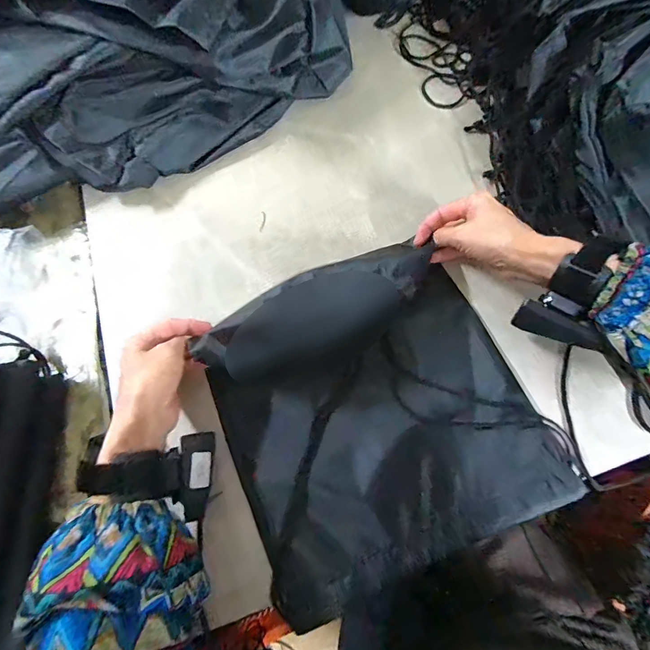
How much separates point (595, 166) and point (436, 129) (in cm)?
19.6

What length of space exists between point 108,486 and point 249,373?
0.14 m

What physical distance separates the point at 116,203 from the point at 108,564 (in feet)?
1.37

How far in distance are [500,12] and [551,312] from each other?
446mm

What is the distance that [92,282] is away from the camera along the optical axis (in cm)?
43.8

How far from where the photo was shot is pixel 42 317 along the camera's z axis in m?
0.43

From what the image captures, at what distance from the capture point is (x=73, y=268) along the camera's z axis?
44.6 centimetres

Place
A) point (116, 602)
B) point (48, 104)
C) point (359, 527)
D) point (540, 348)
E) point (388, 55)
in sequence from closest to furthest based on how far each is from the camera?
point (116, 602)
point (359, 527)
point (540, 348)
point (48, 104)
point (388, 55)

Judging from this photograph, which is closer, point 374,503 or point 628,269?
point 628,269

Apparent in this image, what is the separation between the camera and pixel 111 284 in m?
0.43

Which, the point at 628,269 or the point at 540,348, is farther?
the point at 540,348

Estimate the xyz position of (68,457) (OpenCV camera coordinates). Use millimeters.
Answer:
(-276, 143, 380)

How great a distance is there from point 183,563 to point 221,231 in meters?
0.35

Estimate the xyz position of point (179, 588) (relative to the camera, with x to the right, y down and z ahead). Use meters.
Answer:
(-0.097, 0.175, 0.234)

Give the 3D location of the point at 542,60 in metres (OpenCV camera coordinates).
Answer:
(0.250, -0.303, 0.410)

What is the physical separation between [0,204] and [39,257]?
0.08 m

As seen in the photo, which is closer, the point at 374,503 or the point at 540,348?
the point at 374,503

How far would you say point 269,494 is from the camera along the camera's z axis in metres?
0.33

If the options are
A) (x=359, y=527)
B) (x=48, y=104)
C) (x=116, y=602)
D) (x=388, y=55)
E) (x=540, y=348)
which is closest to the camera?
(x=116, y=602)

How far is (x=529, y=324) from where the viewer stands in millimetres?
335

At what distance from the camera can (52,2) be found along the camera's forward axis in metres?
0.39

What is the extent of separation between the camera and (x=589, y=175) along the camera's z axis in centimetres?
37.8

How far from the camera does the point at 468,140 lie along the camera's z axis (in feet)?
1.52
